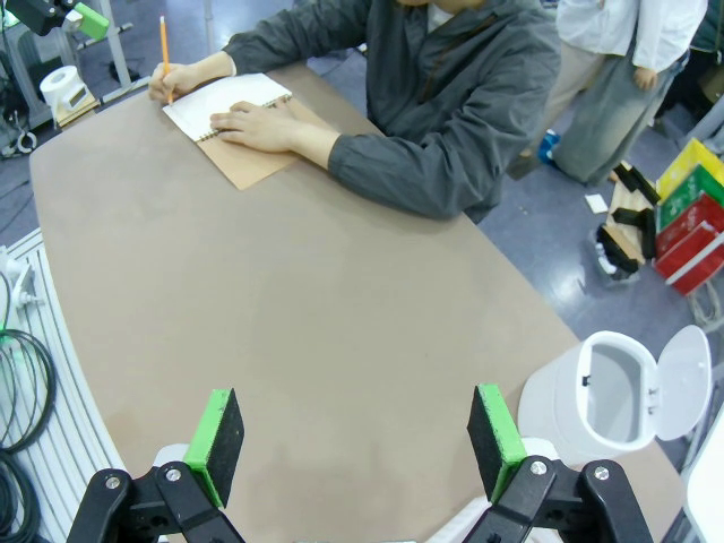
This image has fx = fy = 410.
1. Camera distance of the notebook at <226, 102>?
Estimated at 68.6 cm.
2. Camera distance of point <586, 209>?
Estimated at 196.1 cm.
3. Camera distance of point <66, 223>?
Estimated at 53.0 cm.
4. Camera distance of point <134, 490>?
Estimated at 8.0 cm.
5. Camera distance of point <139, 199>?
Estimated at 56.8 cm.
6. Camera distance of point <69, 496>?
Estimated at 46.1 cm.
7. What's the range from the camera to point <134, 101>?
Around 67.9 cm.
